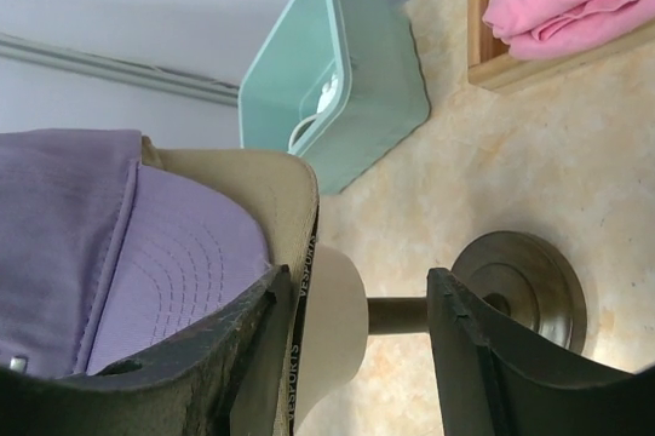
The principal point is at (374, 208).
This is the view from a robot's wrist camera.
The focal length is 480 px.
[request] position of the purple hat wrt camera, x forward, y left, z up, units millimeters?
[reply] (183, 102, -16)
